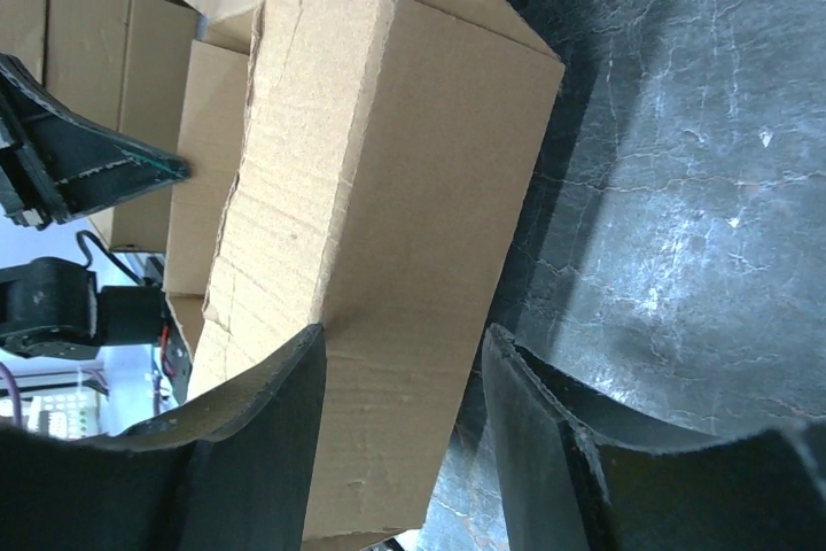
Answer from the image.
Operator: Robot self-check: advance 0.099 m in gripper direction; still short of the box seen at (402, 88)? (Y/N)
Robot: N
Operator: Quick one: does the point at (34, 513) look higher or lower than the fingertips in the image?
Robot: lower
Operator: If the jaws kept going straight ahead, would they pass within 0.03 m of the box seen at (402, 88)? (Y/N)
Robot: N
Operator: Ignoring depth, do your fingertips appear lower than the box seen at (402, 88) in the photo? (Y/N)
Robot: Y
